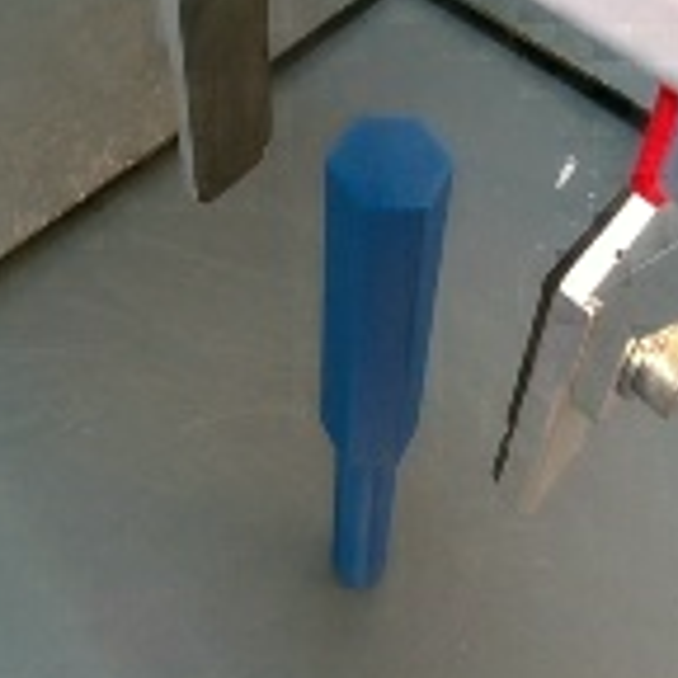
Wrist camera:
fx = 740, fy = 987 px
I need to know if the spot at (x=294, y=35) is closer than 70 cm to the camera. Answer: yes
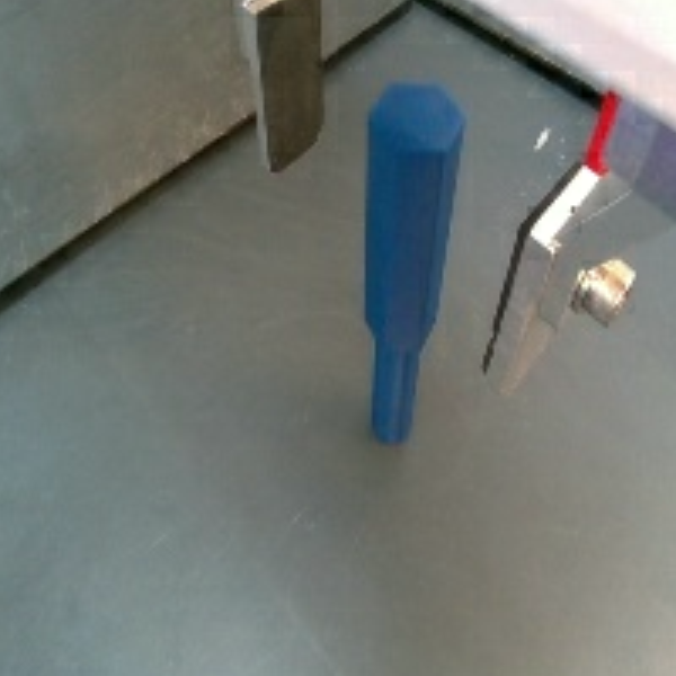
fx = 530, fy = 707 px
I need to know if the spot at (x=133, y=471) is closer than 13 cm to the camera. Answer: no
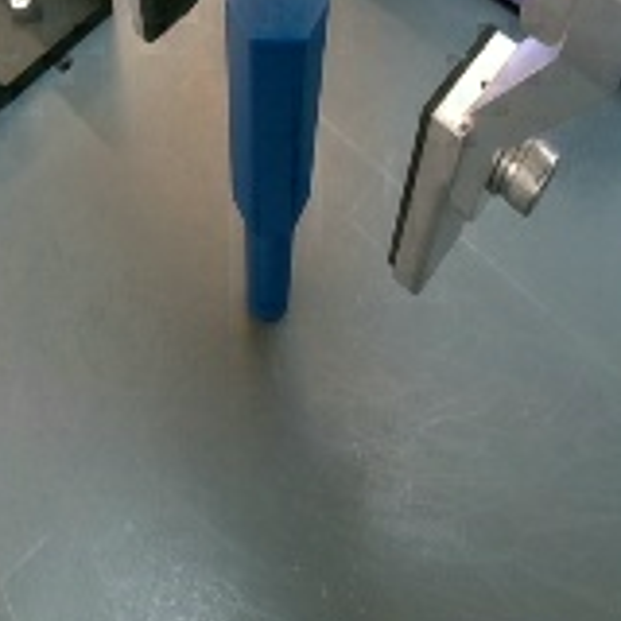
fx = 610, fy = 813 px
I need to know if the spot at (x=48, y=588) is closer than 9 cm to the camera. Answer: no
